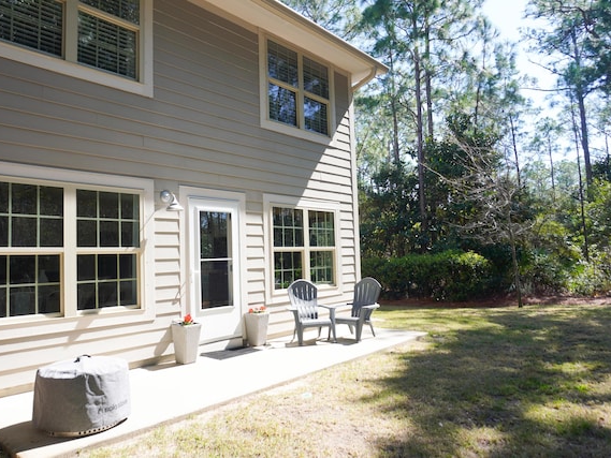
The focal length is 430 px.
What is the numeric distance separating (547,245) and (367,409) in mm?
9571

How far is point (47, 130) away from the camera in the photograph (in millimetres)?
4080

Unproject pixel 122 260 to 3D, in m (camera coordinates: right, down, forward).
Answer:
(-1.94, 0.33, 4.60)

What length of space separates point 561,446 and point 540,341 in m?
3.38

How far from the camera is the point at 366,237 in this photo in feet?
46.6

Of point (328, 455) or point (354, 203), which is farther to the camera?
point (354, 203)

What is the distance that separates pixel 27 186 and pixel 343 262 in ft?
15.9

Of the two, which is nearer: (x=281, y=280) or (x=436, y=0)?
(x=281, y=280)

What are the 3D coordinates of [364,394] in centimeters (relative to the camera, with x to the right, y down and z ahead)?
(52, 145, 376)

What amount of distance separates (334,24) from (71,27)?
592 inches

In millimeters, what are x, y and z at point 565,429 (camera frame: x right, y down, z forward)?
(1799, 1390, 2935)

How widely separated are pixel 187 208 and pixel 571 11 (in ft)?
41.1

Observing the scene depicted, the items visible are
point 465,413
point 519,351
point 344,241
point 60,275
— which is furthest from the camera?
point 344,241

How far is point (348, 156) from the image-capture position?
25.7ft

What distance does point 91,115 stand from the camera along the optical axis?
4404 mm

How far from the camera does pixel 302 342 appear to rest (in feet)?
18.7

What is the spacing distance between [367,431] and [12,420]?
258cm

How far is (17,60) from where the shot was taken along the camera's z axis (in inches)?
155

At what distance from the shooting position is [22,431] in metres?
2.97

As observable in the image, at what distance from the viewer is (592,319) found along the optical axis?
286 inches

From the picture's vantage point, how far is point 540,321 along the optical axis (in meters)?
7.29

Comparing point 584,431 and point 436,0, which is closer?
point 584,431

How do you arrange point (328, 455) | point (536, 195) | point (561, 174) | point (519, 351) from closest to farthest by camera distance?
point (328, 455)
point (519, 351)
point (536, 195)
point (561, 174)
